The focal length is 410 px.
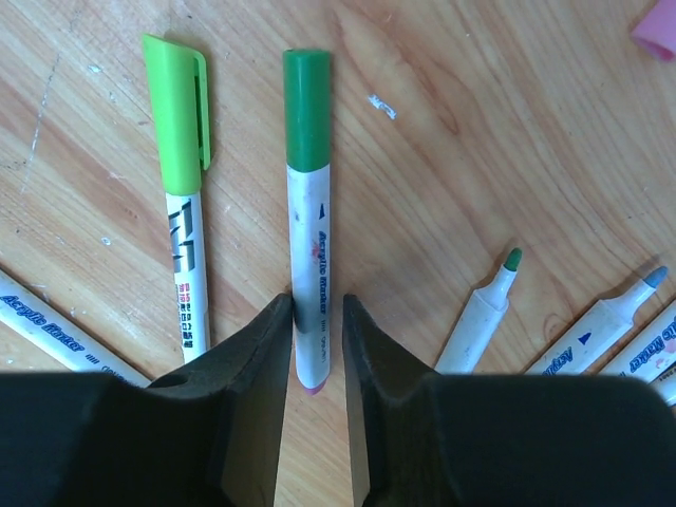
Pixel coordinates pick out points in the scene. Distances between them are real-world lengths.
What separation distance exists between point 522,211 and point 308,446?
0.475 feet

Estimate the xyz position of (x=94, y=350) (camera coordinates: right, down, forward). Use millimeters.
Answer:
(-95, 39, 162)

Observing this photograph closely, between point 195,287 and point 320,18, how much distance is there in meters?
0.091

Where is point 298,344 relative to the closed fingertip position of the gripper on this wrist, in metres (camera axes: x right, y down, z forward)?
(-0.007, 0.015, 0.001)

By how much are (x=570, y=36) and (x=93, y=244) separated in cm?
15.9

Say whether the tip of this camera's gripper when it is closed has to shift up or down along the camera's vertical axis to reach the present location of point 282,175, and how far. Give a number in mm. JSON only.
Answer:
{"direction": "up", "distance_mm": 43}

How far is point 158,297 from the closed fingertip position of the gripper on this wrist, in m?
0.060

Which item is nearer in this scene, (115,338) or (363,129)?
(363,129)

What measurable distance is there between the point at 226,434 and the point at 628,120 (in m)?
0.129

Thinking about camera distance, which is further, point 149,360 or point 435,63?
point 149,360

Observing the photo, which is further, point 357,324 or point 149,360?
point 149,360

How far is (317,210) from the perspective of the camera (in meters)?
0.121

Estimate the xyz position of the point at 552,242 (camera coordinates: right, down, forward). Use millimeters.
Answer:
(72, -3, 135)

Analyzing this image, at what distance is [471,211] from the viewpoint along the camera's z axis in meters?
0.130

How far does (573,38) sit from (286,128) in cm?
7.7

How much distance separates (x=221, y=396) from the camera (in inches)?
2.44

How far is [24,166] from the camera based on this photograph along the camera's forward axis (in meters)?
0.129

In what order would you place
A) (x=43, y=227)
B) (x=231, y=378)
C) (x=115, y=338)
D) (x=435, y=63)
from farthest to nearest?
(x=115, y=338) > (x=43, y=227) > (x=435, y=63) > (x=231, y=378)

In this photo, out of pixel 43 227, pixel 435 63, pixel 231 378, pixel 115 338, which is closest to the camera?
pixel 231 378

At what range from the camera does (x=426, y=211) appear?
131 millimetres

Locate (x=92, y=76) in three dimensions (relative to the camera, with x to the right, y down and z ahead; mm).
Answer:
(-68, -49, 114)

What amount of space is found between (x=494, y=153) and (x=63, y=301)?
16.3 centimetres

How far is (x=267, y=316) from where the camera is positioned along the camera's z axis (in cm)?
11.9

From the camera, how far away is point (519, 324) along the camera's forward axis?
15.3 cm

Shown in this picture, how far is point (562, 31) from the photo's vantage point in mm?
104

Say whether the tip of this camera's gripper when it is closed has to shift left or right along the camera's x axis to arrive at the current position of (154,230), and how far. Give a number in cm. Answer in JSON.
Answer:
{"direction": "left", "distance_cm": 5.5}

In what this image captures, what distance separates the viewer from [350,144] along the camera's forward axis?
0.397ft
